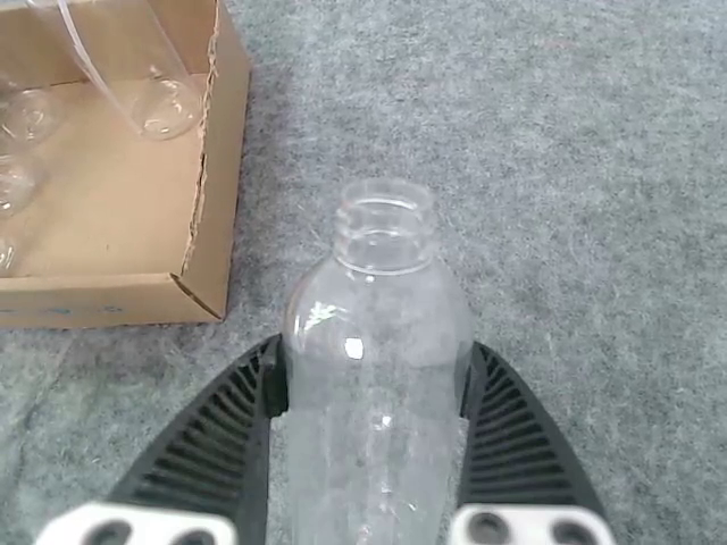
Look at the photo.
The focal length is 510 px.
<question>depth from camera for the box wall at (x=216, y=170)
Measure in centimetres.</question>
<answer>The box wall at (x=216, y=170) sits about 24.5cm away.</answer>
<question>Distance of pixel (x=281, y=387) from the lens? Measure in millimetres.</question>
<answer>Roughly 125mm.</answer>
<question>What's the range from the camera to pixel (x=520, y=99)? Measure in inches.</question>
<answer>That's 11.8in.</answer>
